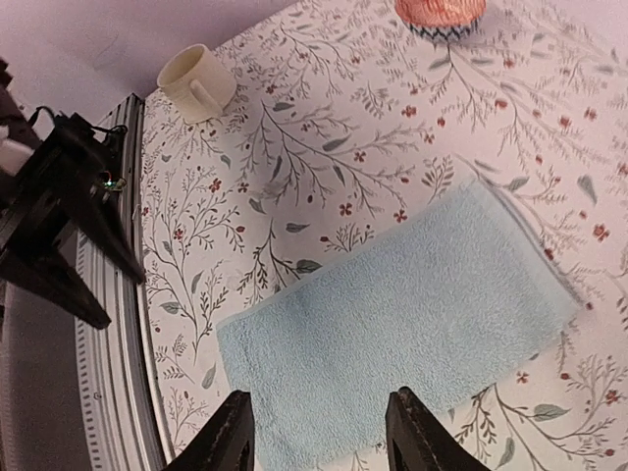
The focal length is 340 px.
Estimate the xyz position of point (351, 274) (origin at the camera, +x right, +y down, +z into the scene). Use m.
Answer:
(0.032, 0.037, 0.297)

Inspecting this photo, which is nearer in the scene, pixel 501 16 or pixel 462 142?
pixel 462 142

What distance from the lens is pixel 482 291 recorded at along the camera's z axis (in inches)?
9.81

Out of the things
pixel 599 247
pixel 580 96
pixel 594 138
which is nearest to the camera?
pixel 599 247

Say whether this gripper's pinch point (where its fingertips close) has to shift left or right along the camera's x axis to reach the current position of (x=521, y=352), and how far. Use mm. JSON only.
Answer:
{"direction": "right", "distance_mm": 161}

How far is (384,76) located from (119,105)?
61.0cm

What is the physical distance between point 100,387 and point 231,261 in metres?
0.259

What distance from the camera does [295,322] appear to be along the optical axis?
0.976ft

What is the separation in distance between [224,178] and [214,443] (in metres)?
0.372

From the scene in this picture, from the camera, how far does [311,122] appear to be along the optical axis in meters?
0.389

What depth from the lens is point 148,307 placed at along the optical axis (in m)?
0.369

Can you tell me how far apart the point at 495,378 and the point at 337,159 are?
26.2 cm

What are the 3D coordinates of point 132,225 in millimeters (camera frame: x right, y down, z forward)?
(-268, -12, 443)

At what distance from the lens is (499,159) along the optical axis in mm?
286

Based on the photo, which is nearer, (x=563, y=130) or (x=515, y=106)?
(x=563, y=130)

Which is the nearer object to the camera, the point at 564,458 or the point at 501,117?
the point at 564,458

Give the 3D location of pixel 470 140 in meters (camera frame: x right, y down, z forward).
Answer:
(0.157, -0.093, 0.305)

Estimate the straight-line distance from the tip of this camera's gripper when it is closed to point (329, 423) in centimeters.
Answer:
19.1

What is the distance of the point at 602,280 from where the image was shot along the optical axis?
0.209 metres

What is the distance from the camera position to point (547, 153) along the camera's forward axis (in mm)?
269

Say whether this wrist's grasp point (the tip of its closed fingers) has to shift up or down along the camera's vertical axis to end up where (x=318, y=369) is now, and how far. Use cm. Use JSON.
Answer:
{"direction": "down", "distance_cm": 6.5}

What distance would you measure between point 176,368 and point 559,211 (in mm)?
414

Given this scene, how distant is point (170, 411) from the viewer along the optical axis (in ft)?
0.997

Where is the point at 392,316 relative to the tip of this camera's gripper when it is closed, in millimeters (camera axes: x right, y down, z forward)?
(63, 17, 176)

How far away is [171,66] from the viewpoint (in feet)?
1.438

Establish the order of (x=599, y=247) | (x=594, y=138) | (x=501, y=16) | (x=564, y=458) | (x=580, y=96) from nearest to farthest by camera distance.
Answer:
(x=564, y=458) → (x=599, y=247) → (x=594, y=138) → (x=580, y=96) → (x=501, y=16)

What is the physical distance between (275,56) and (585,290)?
0.514m
